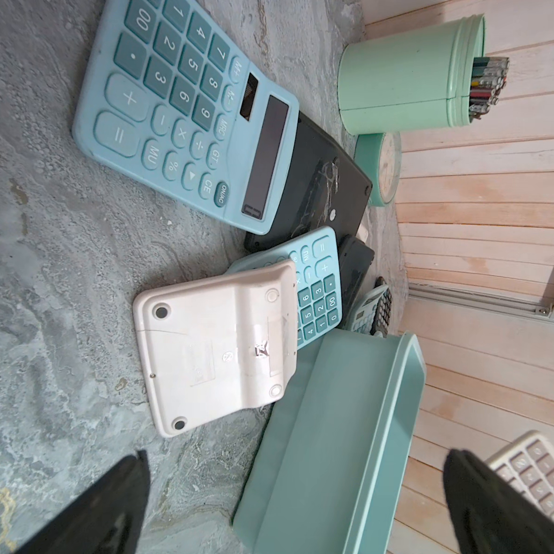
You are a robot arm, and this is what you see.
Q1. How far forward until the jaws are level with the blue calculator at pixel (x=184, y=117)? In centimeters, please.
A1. 17.0 centimeters.

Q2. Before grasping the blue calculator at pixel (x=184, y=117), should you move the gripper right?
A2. nope

